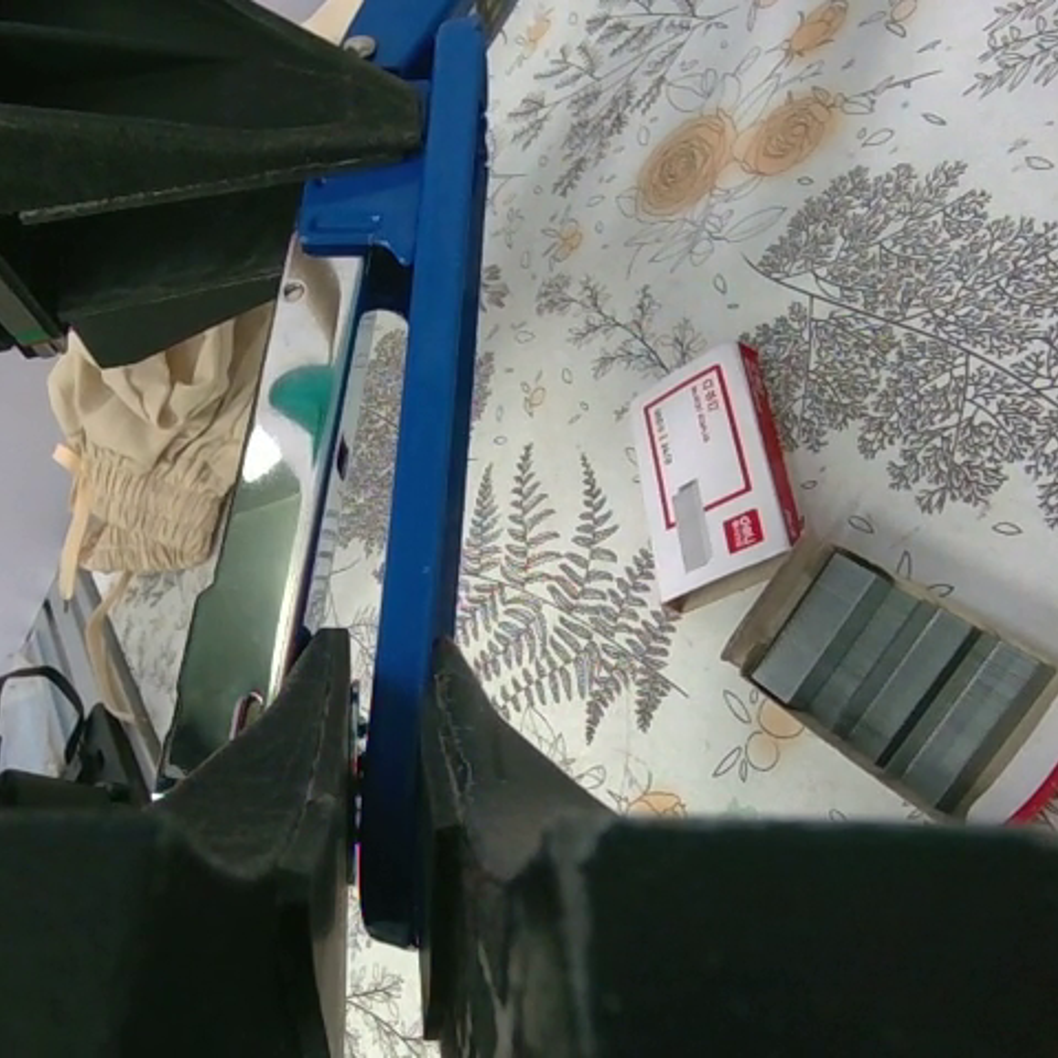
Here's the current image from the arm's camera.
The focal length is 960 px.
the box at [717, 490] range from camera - 25.6 cm
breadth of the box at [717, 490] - 3.9 cm
